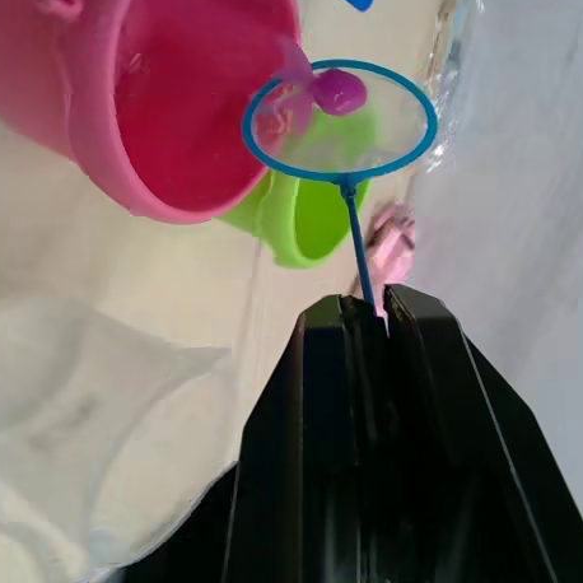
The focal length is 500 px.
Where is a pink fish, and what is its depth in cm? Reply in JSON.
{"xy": [341, 91], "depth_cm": 20.9}
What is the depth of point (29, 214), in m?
0.245
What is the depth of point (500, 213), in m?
0.764
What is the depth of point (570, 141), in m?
0.701
